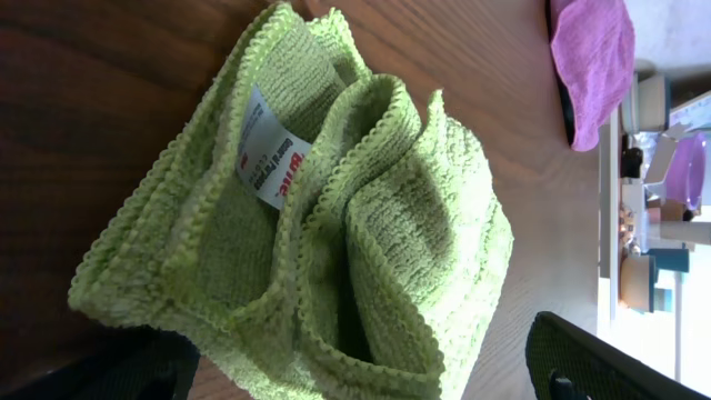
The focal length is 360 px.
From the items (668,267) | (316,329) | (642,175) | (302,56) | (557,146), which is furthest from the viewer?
(668,267)

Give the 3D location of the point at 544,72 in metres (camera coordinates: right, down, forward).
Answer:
(0.205, -0.141, 0.395)

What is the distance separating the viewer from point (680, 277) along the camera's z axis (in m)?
1.555

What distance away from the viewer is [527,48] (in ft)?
1.115

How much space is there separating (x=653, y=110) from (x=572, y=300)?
0.950 m

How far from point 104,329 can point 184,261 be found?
0.107ft

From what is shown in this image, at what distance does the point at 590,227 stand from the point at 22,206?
79.0cm

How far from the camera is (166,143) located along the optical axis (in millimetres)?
92

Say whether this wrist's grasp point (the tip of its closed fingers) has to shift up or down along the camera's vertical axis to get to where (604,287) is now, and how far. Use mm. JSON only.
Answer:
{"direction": "down", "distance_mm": 209}

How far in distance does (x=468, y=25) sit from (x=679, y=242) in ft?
5.919

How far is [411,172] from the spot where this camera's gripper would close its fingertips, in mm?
44

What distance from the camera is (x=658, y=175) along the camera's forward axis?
1.182m

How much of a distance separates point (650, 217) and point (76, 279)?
197.4 centimetres

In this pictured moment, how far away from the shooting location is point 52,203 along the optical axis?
7.4 cm

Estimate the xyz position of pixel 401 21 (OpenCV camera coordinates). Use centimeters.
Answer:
(2.1, -8.7, 17.4)

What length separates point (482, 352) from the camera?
262 mm

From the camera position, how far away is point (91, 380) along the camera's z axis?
0.199ft

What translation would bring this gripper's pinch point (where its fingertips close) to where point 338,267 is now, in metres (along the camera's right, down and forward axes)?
(-0.005, -0.016, 0.002)

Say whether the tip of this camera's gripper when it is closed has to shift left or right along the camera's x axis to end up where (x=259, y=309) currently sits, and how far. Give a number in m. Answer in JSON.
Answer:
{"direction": "left", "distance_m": 0.018}

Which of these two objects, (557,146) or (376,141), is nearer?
(376,141)

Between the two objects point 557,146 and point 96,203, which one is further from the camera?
point 557,146

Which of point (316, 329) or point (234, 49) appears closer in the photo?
point (316, 329)

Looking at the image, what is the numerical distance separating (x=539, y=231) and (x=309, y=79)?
35.3 centimetres

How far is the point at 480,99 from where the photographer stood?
0.251 meters

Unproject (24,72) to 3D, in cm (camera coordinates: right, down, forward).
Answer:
(-6.6, -2.5, 7.1)

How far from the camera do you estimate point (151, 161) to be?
0.292 feet

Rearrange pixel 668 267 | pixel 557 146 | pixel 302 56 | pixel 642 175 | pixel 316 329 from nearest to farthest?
1. pixel 316 329
2. pixel 302 56
3. pixel 557 146
4. pixel 642 175
5. pixel 668 267
